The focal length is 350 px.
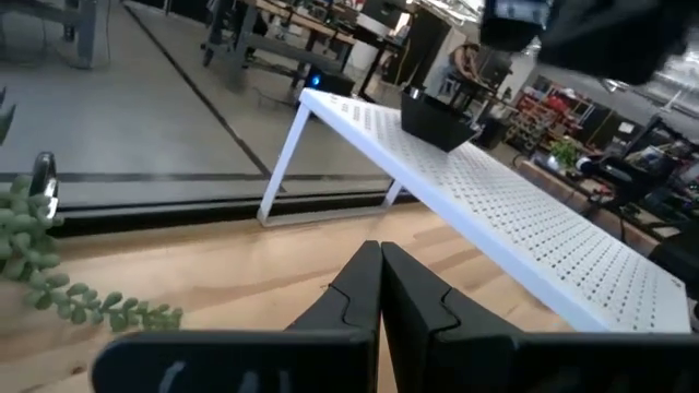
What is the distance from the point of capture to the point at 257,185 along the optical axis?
2.07 m

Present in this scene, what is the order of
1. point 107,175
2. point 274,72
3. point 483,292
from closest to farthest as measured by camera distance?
point 483,292 → point 107,175 → point 274,72

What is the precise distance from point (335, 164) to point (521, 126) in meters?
3.01

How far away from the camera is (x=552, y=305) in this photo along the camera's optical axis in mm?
189

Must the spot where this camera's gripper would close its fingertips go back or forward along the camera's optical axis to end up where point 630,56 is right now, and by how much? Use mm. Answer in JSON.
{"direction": "forward", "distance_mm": 89}

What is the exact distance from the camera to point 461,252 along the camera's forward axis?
537mm

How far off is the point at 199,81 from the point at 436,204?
3.35 meters

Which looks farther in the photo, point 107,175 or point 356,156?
point 356,156

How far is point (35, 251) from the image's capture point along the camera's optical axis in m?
0.20

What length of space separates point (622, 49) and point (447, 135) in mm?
149

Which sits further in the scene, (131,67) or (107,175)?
(131,67)

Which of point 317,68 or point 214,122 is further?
point 317,68

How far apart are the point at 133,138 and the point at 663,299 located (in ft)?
7.37

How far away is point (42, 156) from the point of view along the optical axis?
275mm

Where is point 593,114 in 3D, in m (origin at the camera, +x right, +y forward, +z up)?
(2.806, 4.072, 0.997)

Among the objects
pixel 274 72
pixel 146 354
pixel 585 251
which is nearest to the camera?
pixel 146 354

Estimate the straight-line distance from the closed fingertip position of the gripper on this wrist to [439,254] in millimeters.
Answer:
410

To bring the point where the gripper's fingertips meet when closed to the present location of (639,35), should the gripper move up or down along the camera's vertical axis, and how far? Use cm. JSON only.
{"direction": "up", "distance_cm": 11.0}

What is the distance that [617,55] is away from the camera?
0.642 feet

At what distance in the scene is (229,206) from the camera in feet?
1.18

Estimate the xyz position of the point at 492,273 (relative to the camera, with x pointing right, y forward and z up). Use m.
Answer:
(0.206, 0.521, -0.109)

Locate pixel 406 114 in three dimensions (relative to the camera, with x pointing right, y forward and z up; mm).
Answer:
(51, 328, 79)

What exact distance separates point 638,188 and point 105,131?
102.84 inches

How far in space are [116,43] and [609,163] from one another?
12.123ft

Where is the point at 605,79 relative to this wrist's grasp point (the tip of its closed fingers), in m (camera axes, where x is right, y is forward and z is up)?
(0.136, 0.092, 0.089)

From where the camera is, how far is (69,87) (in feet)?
6.89

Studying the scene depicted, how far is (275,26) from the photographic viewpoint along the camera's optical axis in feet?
12.16
